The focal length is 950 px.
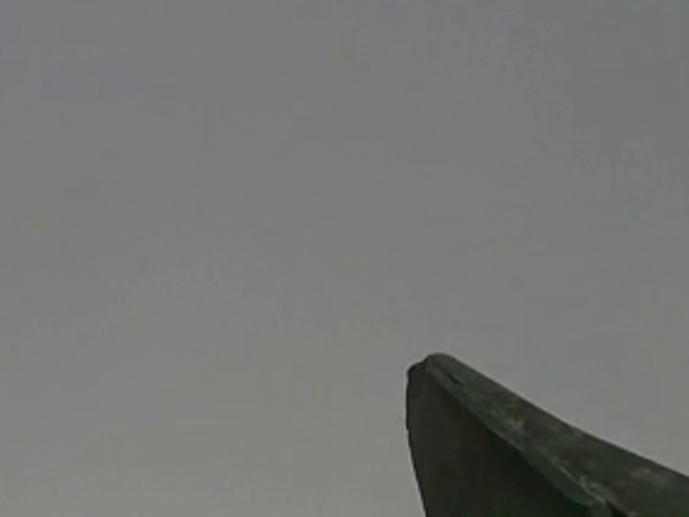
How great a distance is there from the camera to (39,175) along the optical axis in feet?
1.659

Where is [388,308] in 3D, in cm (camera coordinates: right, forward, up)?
(2.3, 54.0, -2.8)

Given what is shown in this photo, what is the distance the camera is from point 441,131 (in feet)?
1.683

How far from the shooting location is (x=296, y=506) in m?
0.591

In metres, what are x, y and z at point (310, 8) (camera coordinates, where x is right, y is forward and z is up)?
(-0.018, 0.491, 0.128)

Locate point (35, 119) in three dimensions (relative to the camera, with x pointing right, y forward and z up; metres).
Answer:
(-0.168, 0.497, 0.076)

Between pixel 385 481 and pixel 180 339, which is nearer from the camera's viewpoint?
pixel 180 339

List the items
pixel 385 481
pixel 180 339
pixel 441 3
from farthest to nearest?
pixel 385 481, pixel 180 339, pixel 441 3

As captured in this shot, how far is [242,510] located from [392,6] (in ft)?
1.033

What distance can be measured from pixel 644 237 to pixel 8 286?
1.151ft

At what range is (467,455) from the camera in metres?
0.126

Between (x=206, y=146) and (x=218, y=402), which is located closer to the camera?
(x=206, y=146)

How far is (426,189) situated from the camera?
1.709ft

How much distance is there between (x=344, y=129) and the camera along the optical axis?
1.672 feet

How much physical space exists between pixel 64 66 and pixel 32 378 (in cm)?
18.6

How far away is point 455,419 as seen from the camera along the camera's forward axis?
13.2 cm

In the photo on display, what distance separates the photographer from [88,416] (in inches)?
21.85

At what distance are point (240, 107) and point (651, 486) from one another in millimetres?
426

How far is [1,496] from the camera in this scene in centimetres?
57.3

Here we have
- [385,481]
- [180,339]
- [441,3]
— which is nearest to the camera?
[441,3]

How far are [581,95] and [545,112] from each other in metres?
0.019

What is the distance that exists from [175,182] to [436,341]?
17.3cm

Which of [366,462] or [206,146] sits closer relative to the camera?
[206,146]
